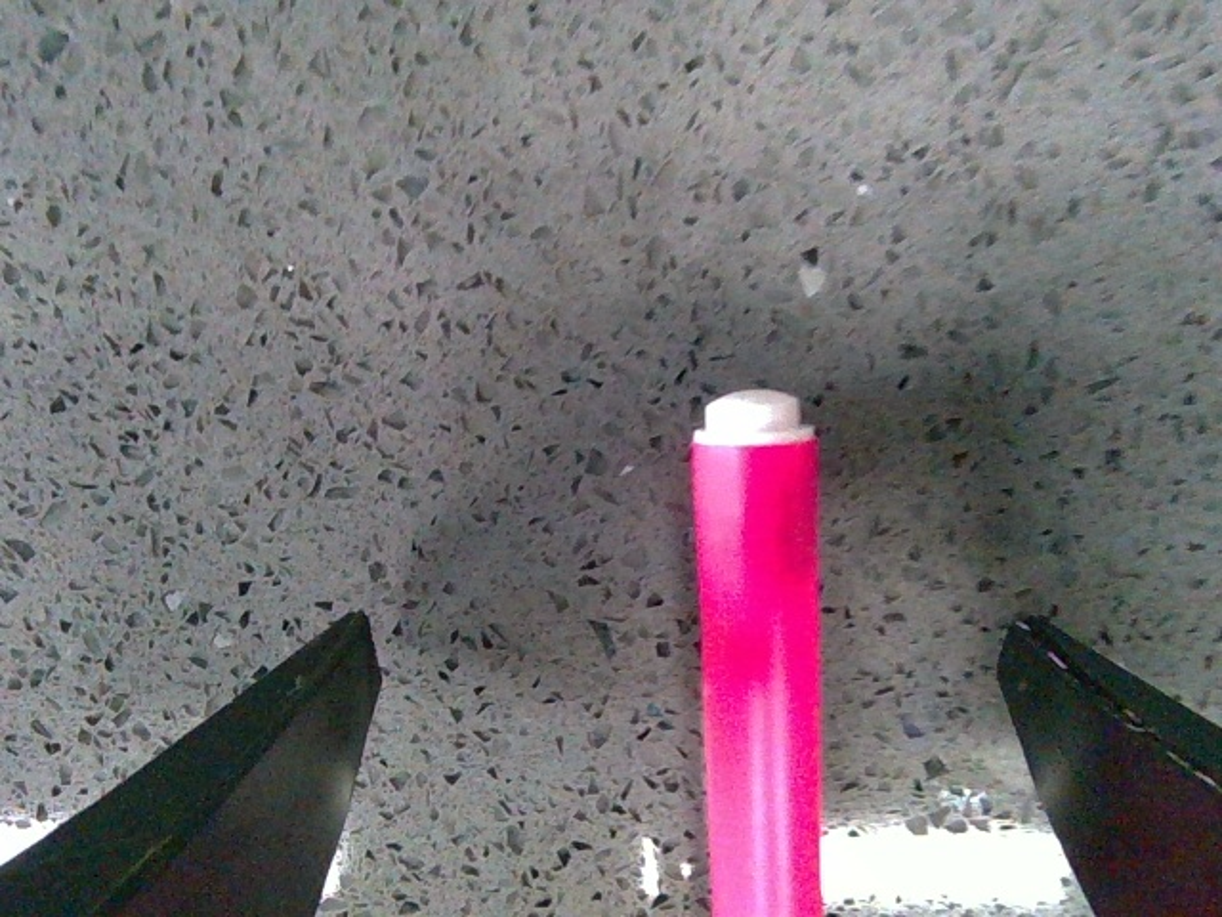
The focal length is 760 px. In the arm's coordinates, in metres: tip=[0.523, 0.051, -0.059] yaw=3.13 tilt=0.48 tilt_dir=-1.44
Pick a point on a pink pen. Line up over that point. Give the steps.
Pink pen: at (758, 648)
Going straight down, the gripper lands at: (671, 629)
Error right in the picture ~ 0.011 m
Error up in the picture ~ 0.001 m
Picture right, in the arm's axes = (cos(yaw), sin(yaw)) = (cos(3.13), sin(3.13)) = (-1.000, 0.012)
Picture up, in the arm's axes = (-sin(yaw), cos(yaw)) = (-0.012, -1.000)
Move = error right * picture right + error up * picture up = 0.011 * (-1.000, 0.012) + 0.001 * (-0.012, -1.000) = (-0.011, -0.001) m
Goal = tip + move = (0.523, 0.051) + (-0.011, -0.001) = (0.512, 0.050) m
Length of the move = sqrt((-0.011)**2 + (-0.001)**2) = 0.011 m
Lined up already (within 0.02 m)? 0.011 < 0.02, so yes
